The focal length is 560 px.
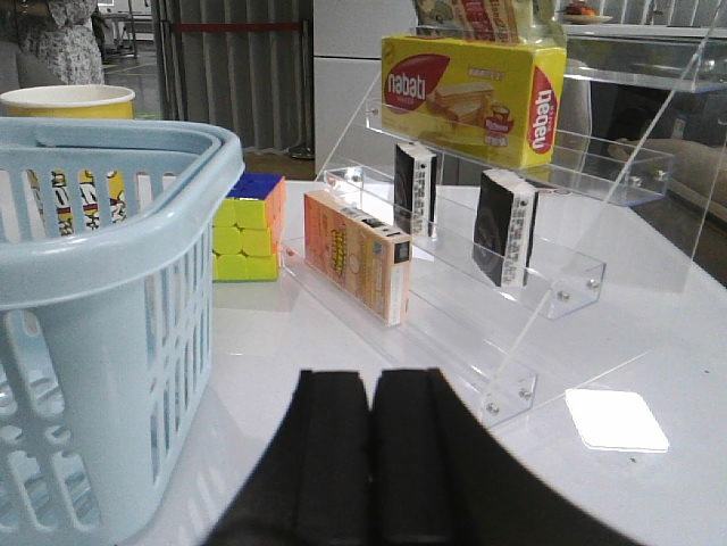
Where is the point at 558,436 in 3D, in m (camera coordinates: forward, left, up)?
(0.382, -0.135, -0.120)

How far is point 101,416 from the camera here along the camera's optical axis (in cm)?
24.7

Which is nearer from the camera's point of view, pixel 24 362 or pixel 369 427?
pixel 369 427

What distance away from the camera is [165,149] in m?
0.385

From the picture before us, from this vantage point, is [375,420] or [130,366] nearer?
[375,420]

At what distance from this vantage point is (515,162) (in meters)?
0.455

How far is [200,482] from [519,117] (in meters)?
0.345

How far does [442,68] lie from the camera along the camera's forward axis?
496 mm

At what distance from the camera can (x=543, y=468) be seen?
355 millimetres

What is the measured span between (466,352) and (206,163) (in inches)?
10.70

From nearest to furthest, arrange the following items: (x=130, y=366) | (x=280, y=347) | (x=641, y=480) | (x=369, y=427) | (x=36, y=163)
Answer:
(x=369, y=427) → (x=130, y=366) → (x=641, y=480) → (x=36, y=163) → (x=280, y=347)

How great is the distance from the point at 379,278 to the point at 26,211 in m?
0.271

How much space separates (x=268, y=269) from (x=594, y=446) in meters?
0.339

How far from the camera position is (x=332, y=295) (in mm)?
555

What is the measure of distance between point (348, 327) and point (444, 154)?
7.26 inches

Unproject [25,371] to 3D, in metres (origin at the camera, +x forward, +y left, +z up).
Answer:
(0.224, 0.133, -0.044)

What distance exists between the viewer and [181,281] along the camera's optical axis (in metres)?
0.297

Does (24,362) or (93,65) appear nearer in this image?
(24,362)

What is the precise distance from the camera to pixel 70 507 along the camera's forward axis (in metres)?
0.270

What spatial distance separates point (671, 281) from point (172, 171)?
48.6 cm

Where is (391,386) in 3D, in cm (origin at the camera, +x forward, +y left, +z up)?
(10.4, -0.6, -2.4)

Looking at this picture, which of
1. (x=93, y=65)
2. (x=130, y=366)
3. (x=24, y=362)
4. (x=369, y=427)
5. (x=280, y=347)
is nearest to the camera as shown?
(x=369, y=427)

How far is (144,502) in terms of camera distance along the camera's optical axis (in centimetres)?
29.0
